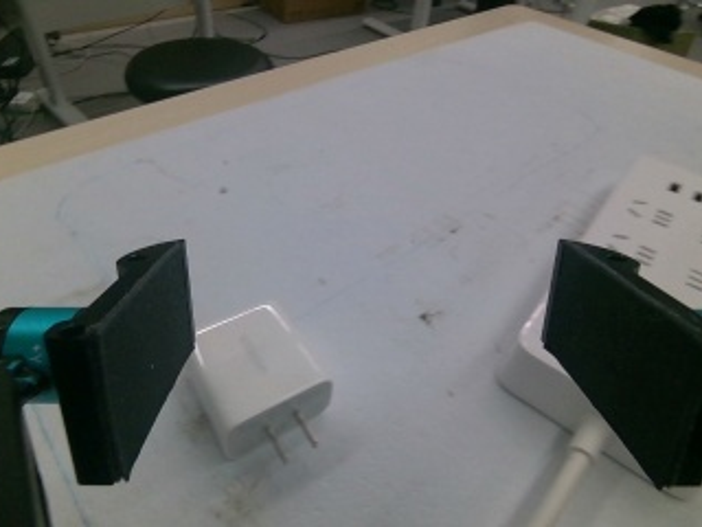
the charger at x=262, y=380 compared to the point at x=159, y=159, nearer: charger at x=262, y=380
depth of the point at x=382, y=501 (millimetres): 177
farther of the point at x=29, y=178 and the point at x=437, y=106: point at x=437, y=106
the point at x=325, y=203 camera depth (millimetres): 297
